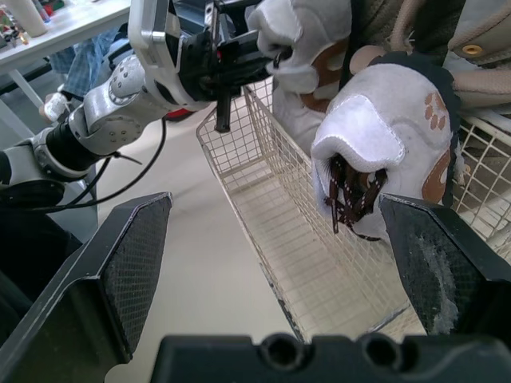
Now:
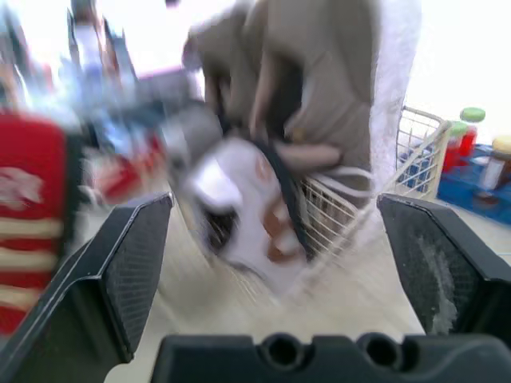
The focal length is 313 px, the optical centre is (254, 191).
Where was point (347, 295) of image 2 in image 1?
hidden
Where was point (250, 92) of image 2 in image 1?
out of view
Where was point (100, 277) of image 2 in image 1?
on the gripper
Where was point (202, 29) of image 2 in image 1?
out of view
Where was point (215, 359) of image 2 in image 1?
on the gripper
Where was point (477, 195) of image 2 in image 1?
out of view
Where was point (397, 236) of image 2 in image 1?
on the gripper
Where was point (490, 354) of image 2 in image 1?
on the gripper
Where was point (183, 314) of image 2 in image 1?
[269, 260]
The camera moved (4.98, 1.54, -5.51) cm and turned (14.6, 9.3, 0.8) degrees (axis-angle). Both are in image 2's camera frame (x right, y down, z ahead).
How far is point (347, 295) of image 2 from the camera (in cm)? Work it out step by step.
In image 1: hidden, so can't triangulate
Estimated depth ≈ 37.6 cm
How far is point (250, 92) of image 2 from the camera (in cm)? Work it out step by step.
In image 1: out of view, so can't triangulate
Estimated depth ≈ 29.2 cm
